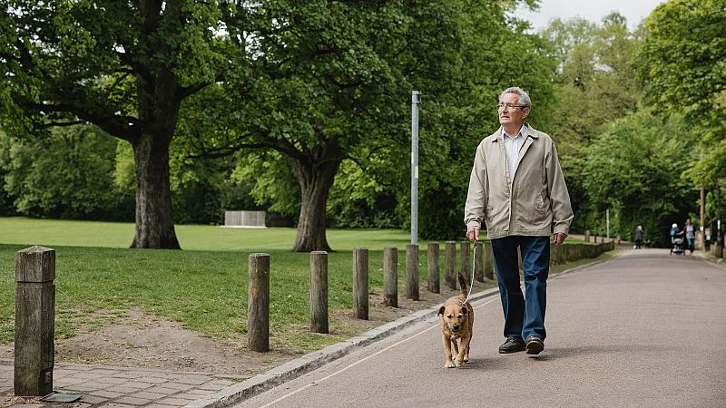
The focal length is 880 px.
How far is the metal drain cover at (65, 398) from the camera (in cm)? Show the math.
Edges: (43, 397), (81, 400)
Real size ≈ 25.6 cm
Apparent size = √((81 - 43)² + (400 - 397)²) = 38 px
Distance = focal length × real size / apparent size = 880 × 25.6 / 38 = 592.8 cm
